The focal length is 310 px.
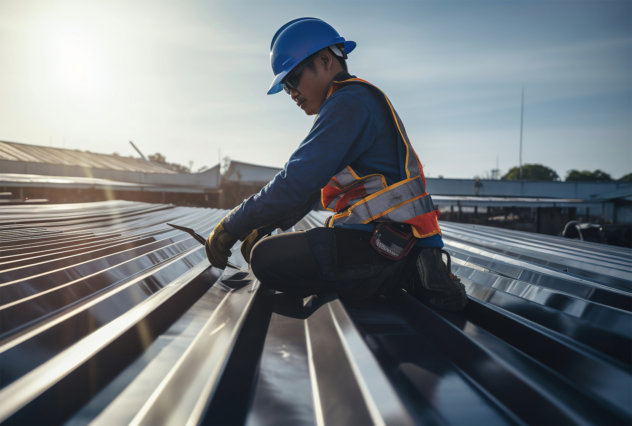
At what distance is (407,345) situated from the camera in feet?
3.26

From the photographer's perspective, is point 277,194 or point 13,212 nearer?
point 277,194

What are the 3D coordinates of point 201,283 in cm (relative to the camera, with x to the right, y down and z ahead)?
(-54, 33, 146)

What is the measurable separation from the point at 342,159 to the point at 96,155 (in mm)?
29100

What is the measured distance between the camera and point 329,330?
3.10ft

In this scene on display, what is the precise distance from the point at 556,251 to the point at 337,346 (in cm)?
268

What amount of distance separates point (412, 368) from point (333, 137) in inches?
32.2

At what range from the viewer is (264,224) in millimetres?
1342

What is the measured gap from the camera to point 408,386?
2.47 ft

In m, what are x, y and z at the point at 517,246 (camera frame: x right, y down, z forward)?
(1.82, 0.30, 2.79)

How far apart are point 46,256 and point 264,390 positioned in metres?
1.51

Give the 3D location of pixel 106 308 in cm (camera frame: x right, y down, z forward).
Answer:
(-72, 33, 106)

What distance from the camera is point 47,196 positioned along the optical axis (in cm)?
1300

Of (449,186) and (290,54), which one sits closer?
(290,54)

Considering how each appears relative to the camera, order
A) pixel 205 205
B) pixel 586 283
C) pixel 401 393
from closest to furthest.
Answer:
pixel 401 393
pixel 586 283
pixel 205 205

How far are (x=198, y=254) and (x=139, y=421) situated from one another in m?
1.54

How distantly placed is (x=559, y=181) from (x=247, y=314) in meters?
27.6

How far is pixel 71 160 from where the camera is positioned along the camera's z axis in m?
20.9

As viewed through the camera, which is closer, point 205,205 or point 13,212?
point 13,212

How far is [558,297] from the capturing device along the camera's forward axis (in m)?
1.23

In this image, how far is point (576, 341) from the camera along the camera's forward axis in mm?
935

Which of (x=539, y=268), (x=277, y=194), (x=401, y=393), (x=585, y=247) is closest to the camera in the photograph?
(x=401, y=393)

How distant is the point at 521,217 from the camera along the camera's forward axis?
18828 millimetres
